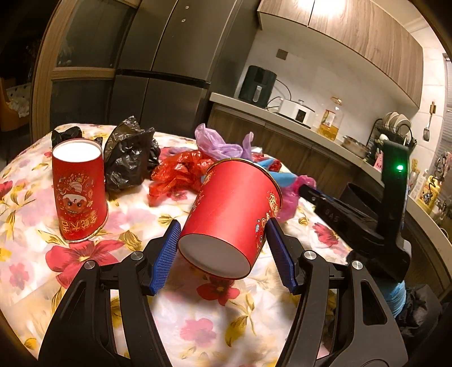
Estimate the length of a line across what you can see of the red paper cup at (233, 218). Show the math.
True span: about 5.2 cm
Endpoints: (195, 201), (264, 233)
Apparent span = sqrt((264 - 195)^2 + (233 - 201)^2) = 76 px
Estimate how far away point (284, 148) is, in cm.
92.3
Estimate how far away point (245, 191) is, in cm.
12.0
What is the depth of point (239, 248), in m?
0.089
